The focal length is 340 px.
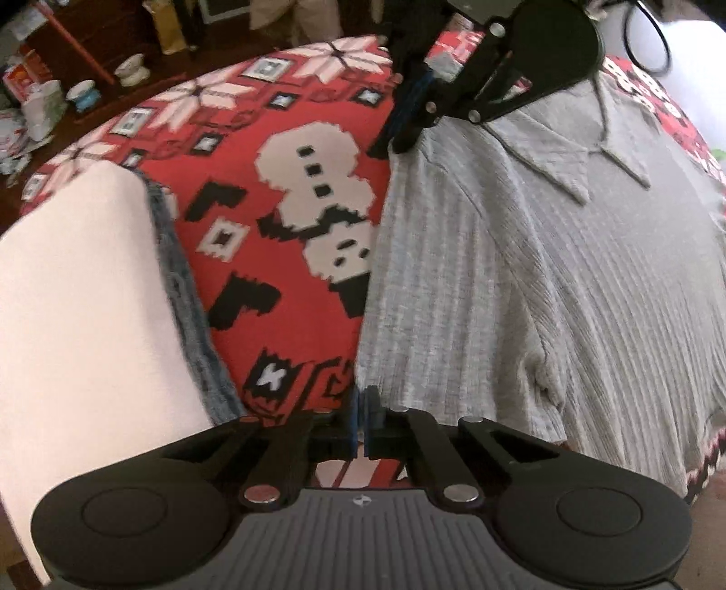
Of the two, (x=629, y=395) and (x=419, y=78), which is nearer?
(x=419, y=78)

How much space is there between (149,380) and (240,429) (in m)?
0.046

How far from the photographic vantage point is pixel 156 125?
0.207m

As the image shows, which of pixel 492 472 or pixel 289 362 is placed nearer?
pixel 492 472

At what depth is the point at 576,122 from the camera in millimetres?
235

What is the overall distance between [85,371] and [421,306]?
0.166 metres

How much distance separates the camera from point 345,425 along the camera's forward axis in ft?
0.338

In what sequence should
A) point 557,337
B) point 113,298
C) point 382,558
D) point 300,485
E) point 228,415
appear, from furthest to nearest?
point 557,337
point 228,415
point 113,298
point 300,485
point 382,558

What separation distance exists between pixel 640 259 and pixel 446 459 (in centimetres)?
26.4

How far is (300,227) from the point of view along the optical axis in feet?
0.630

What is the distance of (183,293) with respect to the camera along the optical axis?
156mm

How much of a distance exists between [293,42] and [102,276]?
3.407ft

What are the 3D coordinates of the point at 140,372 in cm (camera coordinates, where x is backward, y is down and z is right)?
(-10.1, 2.0, -8.0)

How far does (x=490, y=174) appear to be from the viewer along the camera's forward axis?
0.686ft

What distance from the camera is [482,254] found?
193 millimetres

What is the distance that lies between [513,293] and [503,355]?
39 mm

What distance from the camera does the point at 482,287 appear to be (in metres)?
0.188

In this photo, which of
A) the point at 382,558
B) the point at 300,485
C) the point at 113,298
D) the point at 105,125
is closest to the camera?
the point at 382,558

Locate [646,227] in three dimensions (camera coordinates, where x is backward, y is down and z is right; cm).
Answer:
(-21.8, -8.1, 25.7)

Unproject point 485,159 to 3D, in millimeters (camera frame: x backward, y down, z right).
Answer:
(-212, -112, 87)

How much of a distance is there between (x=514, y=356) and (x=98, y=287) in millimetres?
201

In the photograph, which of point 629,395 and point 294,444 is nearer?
point 294,444

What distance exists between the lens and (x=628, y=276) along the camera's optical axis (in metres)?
0.203
